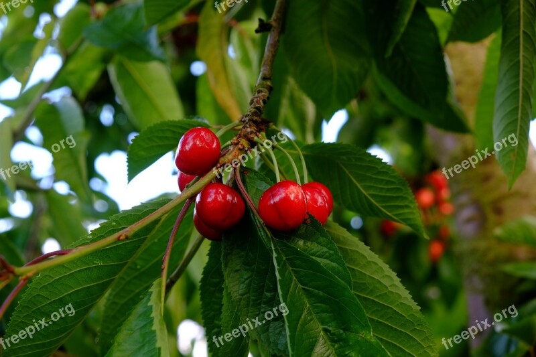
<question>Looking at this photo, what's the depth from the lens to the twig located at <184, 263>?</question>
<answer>approximately 0.381 meters</answer>
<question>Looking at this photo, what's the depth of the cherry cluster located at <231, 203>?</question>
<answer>approximately 0.339 meters</answer>
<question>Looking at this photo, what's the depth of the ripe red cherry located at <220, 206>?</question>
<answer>approximately 0.335 meters</answer>
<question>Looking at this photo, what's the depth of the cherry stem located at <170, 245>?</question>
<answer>approximately 0.339 meters</answer>
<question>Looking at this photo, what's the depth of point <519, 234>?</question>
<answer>approximately 0.569 meters</answer>
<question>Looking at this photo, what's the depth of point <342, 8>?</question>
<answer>approximately 0.469 meters</answer>
